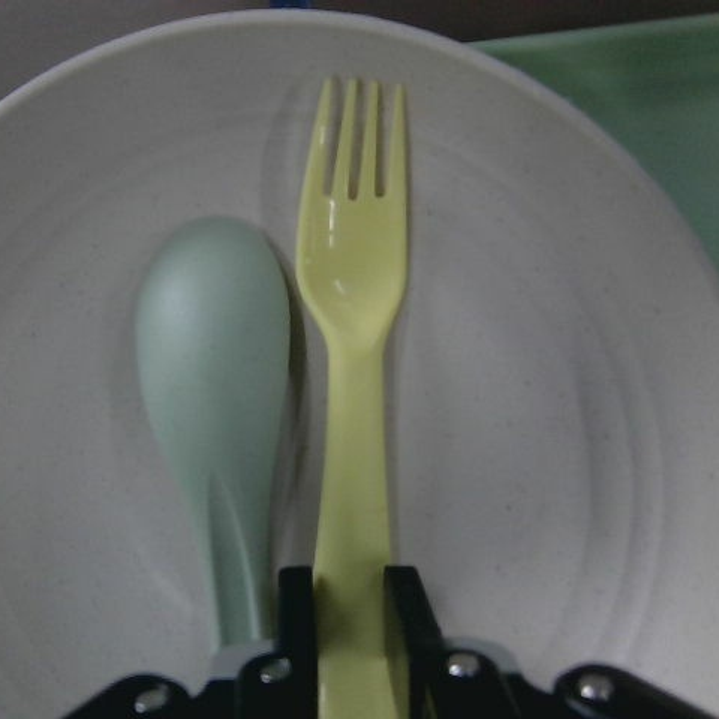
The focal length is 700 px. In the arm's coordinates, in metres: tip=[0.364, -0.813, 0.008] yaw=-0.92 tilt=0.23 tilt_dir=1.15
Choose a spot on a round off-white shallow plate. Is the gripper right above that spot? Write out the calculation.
Round off-white shallow plate: at (9, 560)
Where the gripper would land: (348, 612)
Gap right in the picture: about -0.083 m
Gap up in the picture: about 0.012 m
Picture right, in the arm's axes = (cos(yaw), sin(yaw)) = (cos(-0.92), sin(-0.92)) = (0.606, -0.796)
Picture up, in the arm's axes = (-sin(yaw), cos(yaw)) = (0.796, 0.606)
Move = gap right * picture right + gap up * picture up = -0.083 * (0.606, -0.796) + 0.012 * (0.796, 0.606) = (-0.041, 0.073) m
Goal = tip + move = (0.364, -0.813) + (-0.041, 0.073) = (0.323, -0.740) m
Length of the move = sqrt((-0.041)^2 + 0.073^2) = 0.084 m
Lined up (within 0.02 m)? 0.084 >= 0.02, so no
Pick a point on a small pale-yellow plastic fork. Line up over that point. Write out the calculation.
Small pale-yellow plastic fork: at (351, 232)
Where the gripper would land: (348, 612)
Gap right in the picture: about 0.004 m
Gap up in the picture: about 0.088 m
Picture right, in the arm's axes = (cos(yaw), sin(yaw)) = (cos(-0.92), sin(-0.92)) = (0.606, -0.796)
Picture up, in the arm's axes = (-sin(yaw), cos(yaw)) = (0.796, 0.606)
Move = gap right * picture right + gap up * picture up = 0.004 * (0.606, -0.796) + 0.088 * (0.796, 0.606) = (0.072, 0.050) m
Goal = tip + move = (0.364, -0.813) + (0.072, 0.050) = (0.436, -0.763) m
Length of the move = sqrt(0.072^2 + 0.050^2) = 0.088 m
Lined up already (within 0.02 m)? 0.088 >= 0.02, so no
